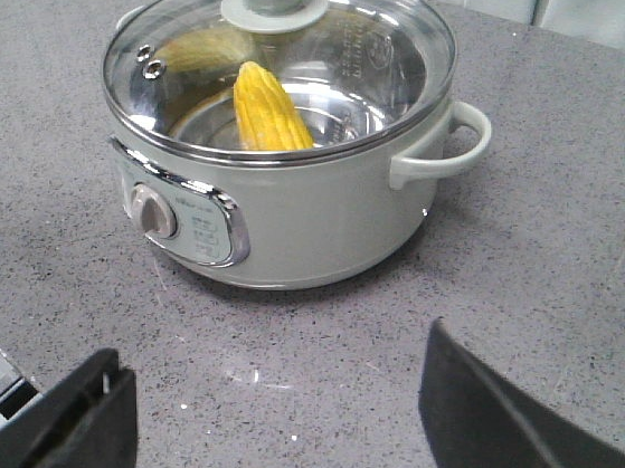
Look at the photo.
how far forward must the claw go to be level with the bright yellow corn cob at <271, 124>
30.7 cm.

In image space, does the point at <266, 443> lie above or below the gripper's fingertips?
Below.

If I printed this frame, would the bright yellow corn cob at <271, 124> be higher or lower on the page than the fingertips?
Higher.

